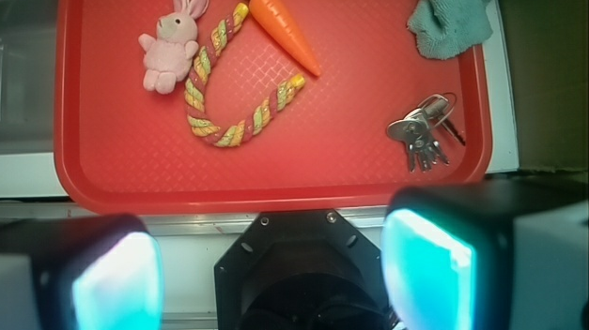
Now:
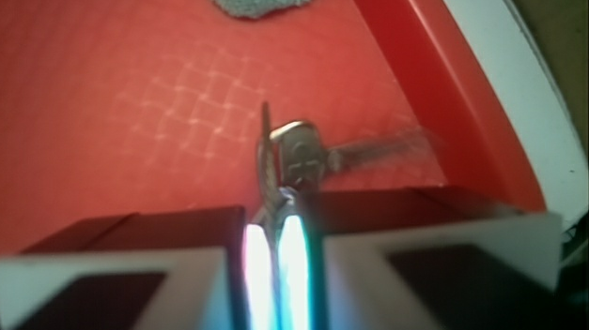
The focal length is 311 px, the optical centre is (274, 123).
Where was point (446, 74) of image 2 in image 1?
[478, 99]
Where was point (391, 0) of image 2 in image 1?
[471, 71]
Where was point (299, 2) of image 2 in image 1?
[442, 59]
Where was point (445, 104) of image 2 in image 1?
[474, 107]
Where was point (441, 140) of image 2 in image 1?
[468, 118]
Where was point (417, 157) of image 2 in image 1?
[458, 121]
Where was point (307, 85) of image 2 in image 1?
[435, 86]
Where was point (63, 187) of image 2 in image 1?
[353, 86]
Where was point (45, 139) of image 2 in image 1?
[351, 69]
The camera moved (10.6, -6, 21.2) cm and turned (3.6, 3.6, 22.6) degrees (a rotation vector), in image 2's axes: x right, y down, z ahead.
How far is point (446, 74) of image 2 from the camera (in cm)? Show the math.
Same point in image 1: (478, 99)
Lens distortion: too large to triangulate
Estimated depth ≈ 8.5 cm
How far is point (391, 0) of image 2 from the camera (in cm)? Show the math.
Same point in image 1: (471, 71)
Lens distortion: too large to triangulate
Estimated depth ≈ 9.2 cm
